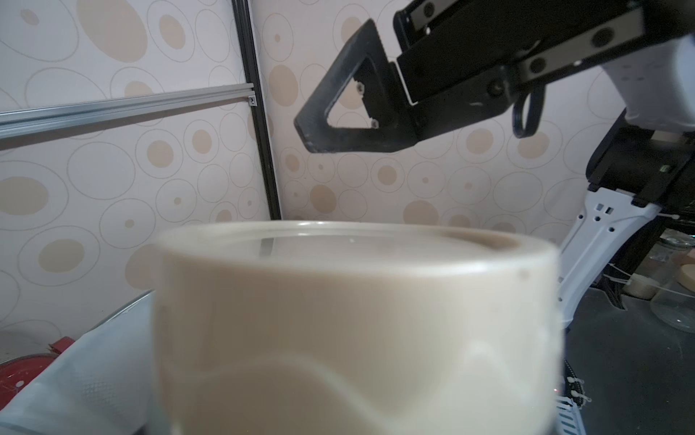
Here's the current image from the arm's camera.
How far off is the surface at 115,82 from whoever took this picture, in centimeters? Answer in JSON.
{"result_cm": 46.6}

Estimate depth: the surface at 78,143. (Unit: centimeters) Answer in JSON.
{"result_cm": 43.5}

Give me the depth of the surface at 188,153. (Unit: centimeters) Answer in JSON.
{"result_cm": 62.2}

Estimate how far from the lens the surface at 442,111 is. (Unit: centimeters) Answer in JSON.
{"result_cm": 13.2}

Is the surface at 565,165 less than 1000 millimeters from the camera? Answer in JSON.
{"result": true}

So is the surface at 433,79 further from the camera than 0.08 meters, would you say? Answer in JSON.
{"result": true}

